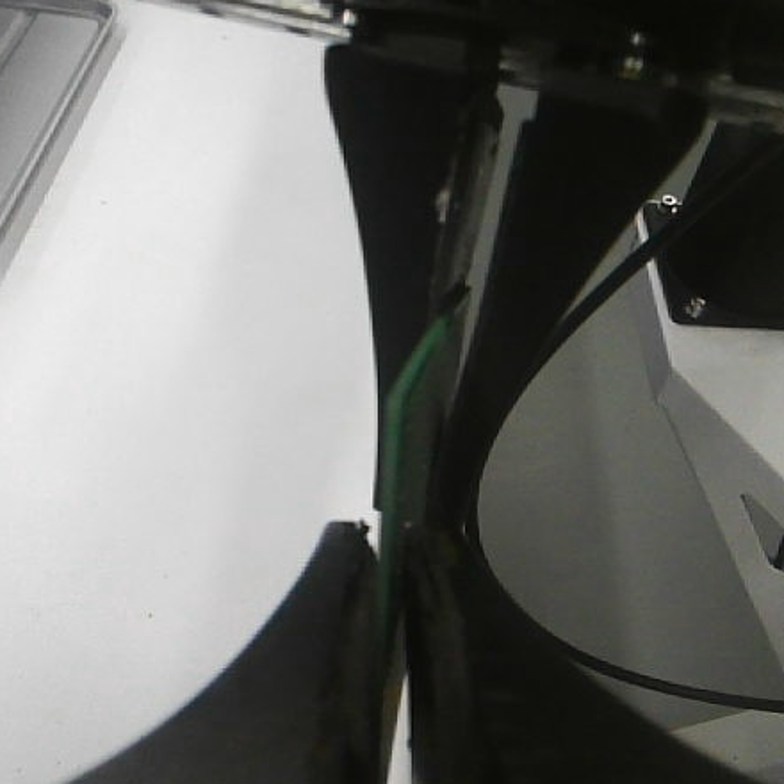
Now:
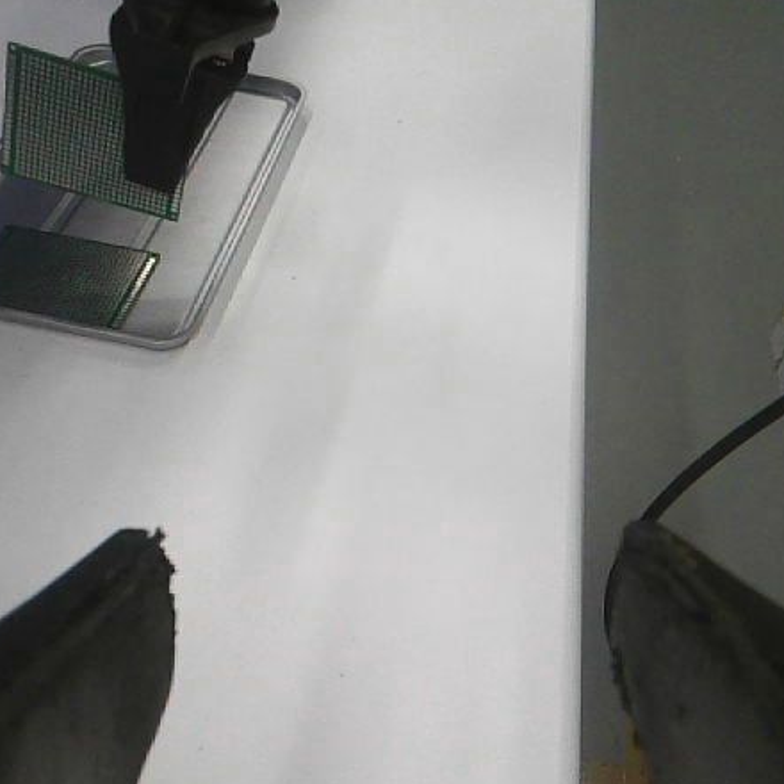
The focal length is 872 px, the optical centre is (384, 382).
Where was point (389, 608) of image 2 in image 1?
[206, 538]
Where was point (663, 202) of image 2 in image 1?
hidden
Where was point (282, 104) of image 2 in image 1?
[92, 23]
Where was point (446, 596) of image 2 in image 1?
[271, 519]
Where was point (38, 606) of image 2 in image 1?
on the gripper
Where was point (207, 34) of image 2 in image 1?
out of view
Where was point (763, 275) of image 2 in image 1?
hidden
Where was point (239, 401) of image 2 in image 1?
[38, 335]
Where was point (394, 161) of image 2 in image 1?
[218, 77]
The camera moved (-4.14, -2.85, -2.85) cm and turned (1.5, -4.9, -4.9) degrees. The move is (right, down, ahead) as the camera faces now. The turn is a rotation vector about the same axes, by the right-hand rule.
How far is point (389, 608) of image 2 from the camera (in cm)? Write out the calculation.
Same point in image 1: (206, 538)
Lens distortion: small
Corrected for the turn = (206, 538) rotated by (-1.5, 4.9, 4.9) degrees = (268, 547)
Parallax in x = 268 - 389 = -121 px
Pixels from centre = 268 - 384 = -116 px
Depth = (focal length * move right - pixels from centre * move ahead) / parallax = (872 * (-4.14) - (-116) * (-2.85)) / (-121) = (-3610.08 - 330.6) / (-121) = -3940.68 / (-121) = 32.6 cm
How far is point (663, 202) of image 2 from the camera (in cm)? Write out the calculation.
Same point in image 1: hidden, so can't triangulate
Estimated depth ≈ 177.3 cm
